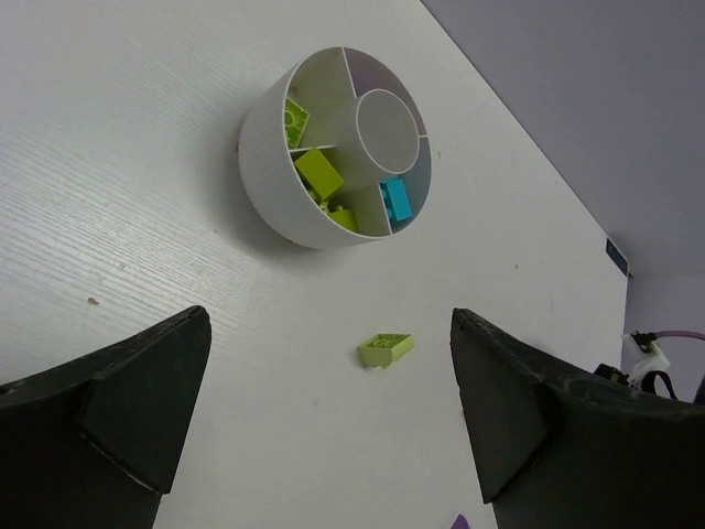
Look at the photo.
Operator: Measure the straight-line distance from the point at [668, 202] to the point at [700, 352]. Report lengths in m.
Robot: 0.299 metres.
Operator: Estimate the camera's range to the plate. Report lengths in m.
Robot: Not in this picture.
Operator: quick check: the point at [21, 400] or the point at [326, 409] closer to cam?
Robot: The point at [21, 400].
